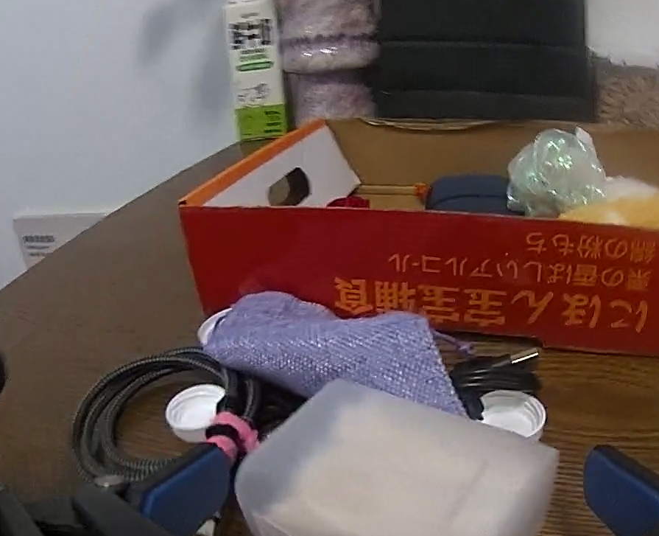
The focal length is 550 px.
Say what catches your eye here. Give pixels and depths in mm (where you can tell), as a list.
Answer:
- pink tie (230, 432)
- frosted plastic box (400, 495): 140 mm
- dark case (466, 192): 381 mm

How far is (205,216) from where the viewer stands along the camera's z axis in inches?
11.23

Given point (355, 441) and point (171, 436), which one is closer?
point (355, 441)

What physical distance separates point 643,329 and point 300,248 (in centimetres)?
17.3

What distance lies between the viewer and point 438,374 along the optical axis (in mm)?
184

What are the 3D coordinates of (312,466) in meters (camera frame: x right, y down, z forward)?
(-0.006, 0.058, 0.154)

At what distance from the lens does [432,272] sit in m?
0.255

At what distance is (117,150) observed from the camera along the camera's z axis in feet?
3.324

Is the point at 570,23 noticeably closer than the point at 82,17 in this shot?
Yes

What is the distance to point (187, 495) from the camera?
0.354ft

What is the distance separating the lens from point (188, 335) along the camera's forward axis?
0.314m

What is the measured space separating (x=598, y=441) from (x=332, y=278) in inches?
5.85

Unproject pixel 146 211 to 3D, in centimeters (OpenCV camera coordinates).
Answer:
(-19.0, -5.9, 54.3)

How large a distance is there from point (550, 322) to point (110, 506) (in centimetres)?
22.1

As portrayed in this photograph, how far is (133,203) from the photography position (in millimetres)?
573

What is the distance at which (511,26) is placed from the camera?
1.896 feet

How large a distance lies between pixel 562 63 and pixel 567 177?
13.39 inches

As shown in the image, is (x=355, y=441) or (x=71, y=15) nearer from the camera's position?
(x=355, y=441)
